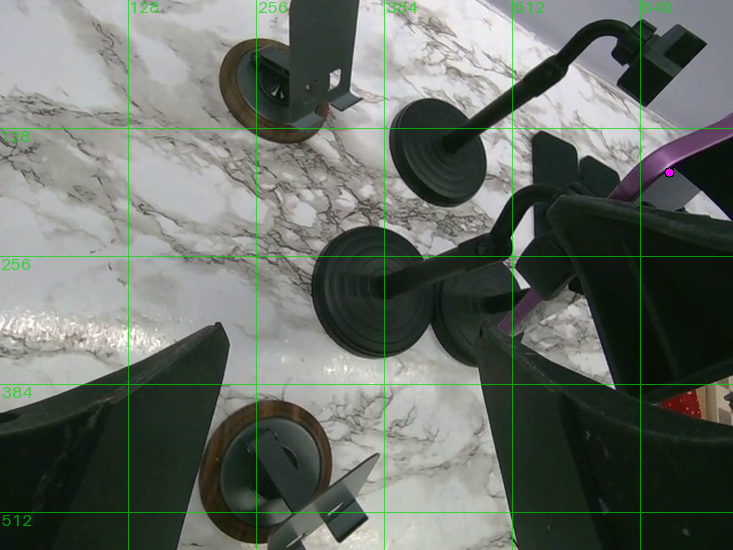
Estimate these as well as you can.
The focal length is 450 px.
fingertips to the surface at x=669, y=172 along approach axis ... 0.041 m.
